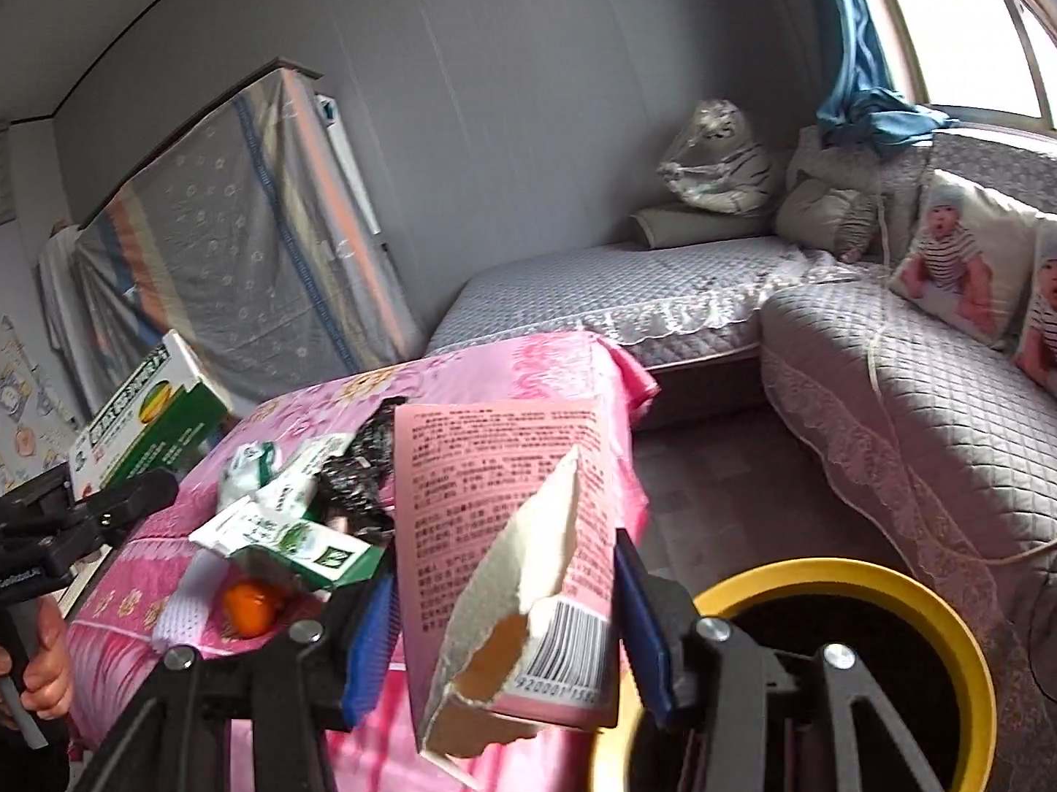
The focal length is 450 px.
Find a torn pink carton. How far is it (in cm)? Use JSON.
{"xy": [508, 506], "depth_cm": 10.1}
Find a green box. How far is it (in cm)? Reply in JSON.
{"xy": [150, 411], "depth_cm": 15.2}
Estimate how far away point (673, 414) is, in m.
1.228
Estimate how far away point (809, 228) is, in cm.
115.8
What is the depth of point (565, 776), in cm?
20.9
